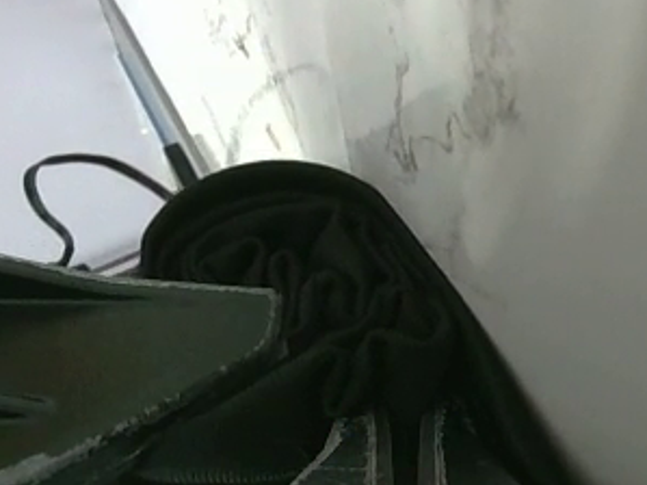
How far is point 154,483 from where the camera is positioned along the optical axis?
13.6cm

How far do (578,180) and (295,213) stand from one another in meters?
0.07

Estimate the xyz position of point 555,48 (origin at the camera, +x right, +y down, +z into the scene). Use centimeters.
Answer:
(2.0, -1.7, 7.3)

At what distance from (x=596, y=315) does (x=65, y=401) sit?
79 mm

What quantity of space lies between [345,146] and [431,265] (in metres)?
0.04

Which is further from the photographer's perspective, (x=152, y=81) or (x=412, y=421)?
(x=152, y=81)

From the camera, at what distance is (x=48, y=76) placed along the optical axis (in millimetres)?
709

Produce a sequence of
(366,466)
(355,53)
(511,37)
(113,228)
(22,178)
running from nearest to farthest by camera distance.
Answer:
(511,37) < (366,466) < (355,53) < (22,178) < (113,228)

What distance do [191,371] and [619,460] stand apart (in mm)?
63

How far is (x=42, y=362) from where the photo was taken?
132mm

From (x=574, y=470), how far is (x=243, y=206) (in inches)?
2.88

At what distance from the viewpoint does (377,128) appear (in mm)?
134

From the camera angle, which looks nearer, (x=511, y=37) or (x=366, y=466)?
(x=511, y=37)

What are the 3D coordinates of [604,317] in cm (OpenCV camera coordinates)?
(2.9, 0.8, 8.5)

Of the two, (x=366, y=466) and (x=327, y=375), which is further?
(x=327, y=375)

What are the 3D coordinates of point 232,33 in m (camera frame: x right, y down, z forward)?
(-0.022, -0.052, 0.219)

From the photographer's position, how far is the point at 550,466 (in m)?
0.12

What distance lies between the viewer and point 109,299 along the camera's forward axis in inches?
5.47

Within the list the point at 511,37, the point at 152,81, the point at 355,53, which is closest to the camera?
the point at 511,37

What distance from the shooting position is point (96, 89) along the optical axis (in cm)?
73.4

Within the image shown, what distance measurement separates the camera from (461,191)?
11.0 centimetres

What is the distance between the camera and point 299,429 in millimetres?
132
